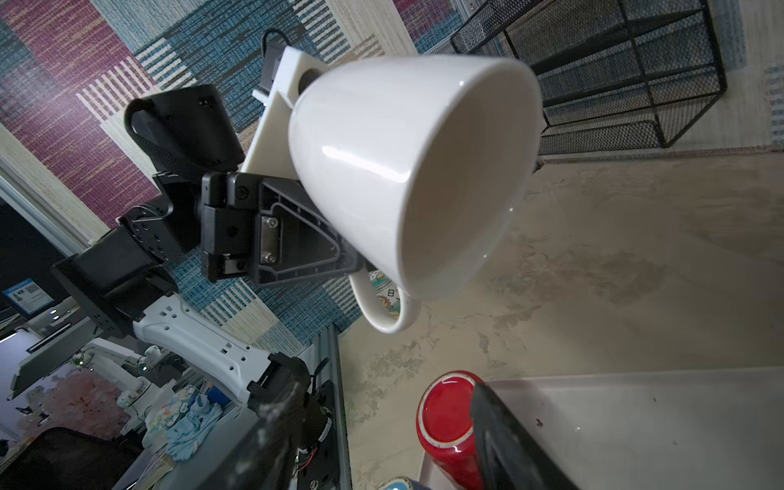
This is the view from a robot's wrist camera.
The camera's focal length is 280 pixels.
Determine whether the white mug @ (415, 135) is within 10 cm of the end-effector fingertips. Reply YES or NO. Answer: YES
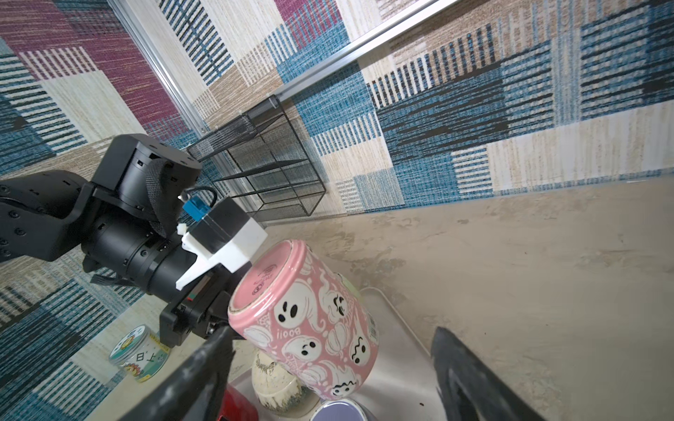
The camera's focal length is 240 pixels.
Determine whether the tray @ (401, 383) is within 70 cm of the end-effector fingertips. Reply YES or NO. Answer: YES
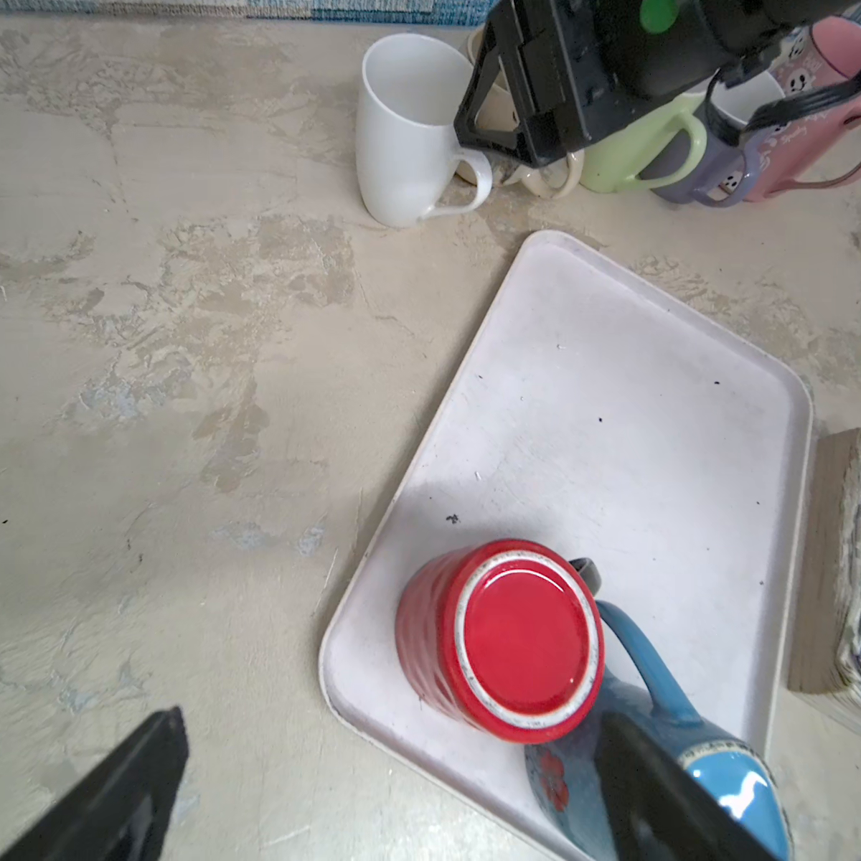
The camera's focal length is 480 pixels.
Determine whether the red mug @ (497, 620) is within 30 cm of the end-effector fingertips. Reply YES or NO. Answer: YES
